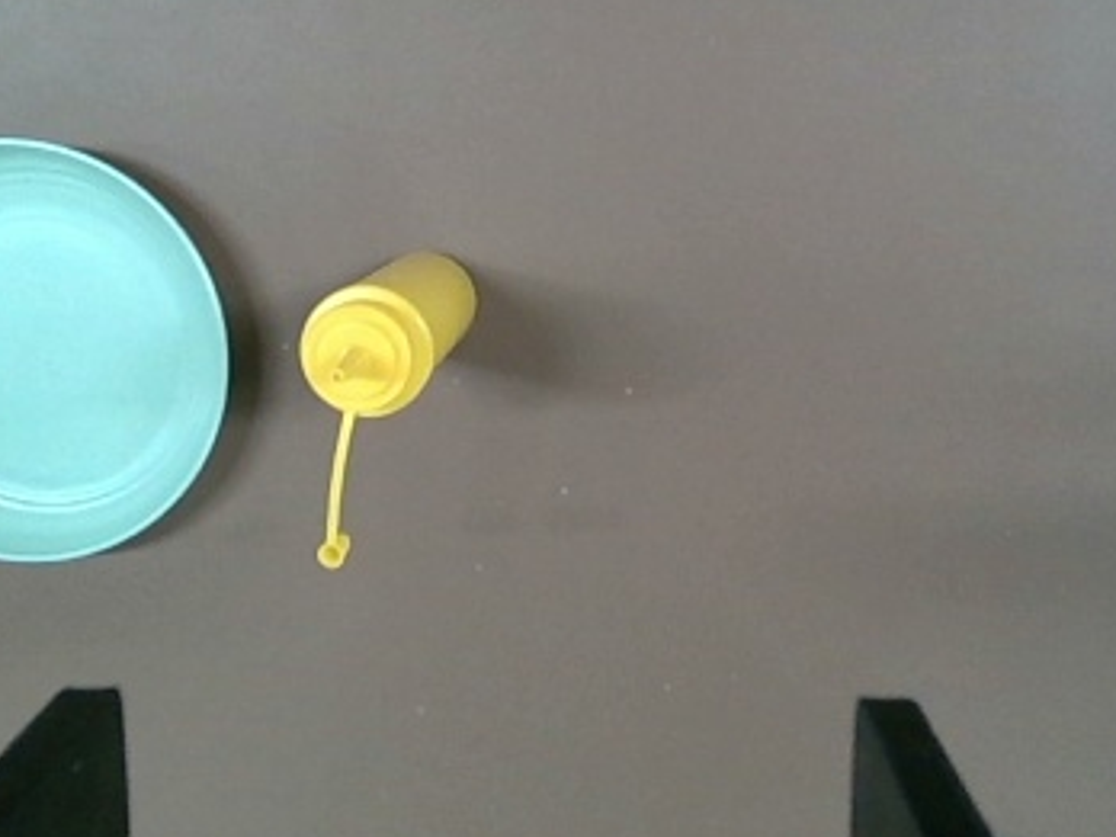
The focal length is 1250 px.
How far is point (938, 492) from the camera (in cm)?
57.8
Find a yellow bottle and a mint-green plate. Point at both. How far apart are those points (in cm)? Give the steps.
Yellow bottle: at (376, 338), depth ≈ 43.2 cm
Mint-green plate: at (20, 354), depth ≈ 58.6 cm
Difference in the image plane ≈ 19.5 cm
Depth difference = 58.6 − 43.2 = 15.4 cm
Straight-line distance = √(difference in the image plane² + depth difference²) = √(19.5² + 15.4²) = 24.8 cm
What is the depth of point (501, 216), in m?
0.57
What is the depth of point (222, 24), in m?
0.57
